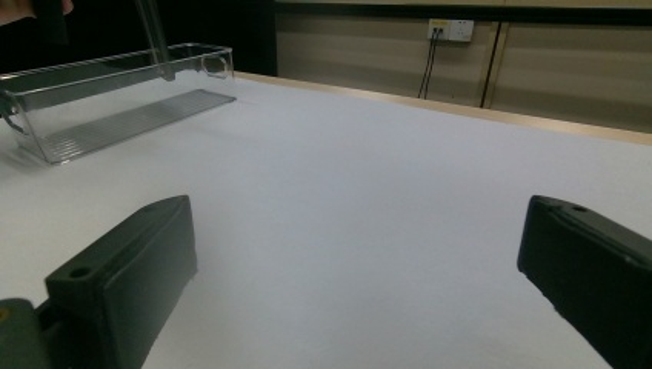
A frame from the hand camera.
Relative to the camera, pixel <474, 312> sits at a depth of 7 inches.
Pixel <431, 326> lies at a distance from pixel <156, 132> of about 15 inches.
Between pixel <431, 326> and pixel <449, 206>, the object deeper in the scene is pixel <449, 206>.
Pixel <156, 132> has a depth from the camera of 16 inches.
